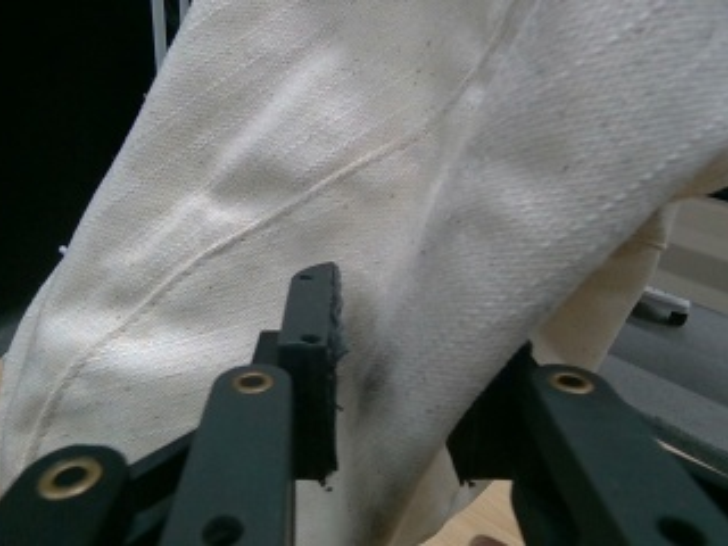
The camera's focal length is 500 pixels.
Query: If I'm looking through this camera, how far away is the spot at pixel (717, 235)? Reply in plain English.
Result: Depth: 1271 mm.
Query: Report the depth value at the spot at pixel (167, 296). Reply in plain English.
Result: That's 119 mm.
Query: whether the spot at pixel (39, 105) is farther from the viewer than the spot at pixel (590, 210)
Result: yes
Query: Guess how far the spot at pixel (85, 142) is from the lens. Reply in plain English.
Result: Estimated at 1232 mm.
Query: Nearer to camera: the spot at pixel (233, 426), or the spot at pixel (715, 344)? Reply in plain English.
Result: The nearer one is the spot at pixel (233, 426).
